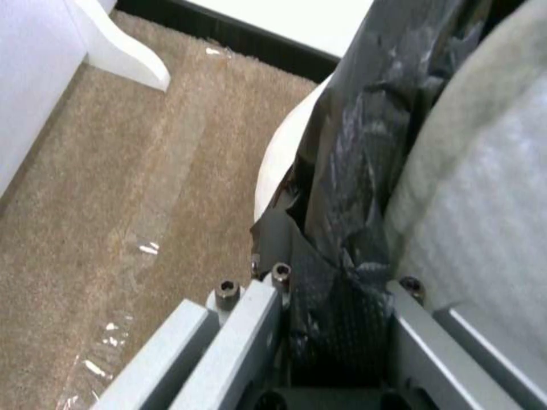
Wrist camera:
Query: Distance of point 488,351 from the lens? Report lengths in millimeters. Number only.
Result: 73
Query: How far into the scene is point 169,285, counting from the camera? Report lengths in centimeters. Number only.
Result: 37.5
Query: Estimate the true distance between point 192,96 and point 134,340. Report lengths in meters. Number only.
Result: 0.300
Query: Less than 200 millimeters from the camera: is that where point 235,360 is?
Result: yes
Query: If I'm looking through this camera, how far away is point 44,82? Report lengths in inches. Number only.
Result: 15.5
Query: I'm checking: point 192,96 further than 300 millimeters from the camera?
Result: yes
